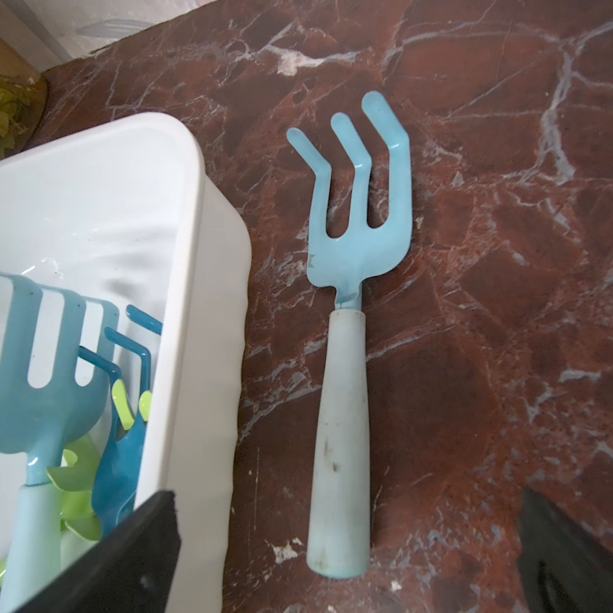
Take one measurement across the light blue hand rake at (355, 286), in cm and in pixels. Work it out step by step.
True size ≈ 19.9 cm
Endpoints: (347, 117), (368, 560)
Size in pixels = √((368 - 347)² + (560 - 117)²) = 443 px
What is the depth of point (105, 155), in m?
0.188
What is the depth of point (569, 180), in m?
0.166
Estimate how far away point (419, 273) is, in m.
0.178
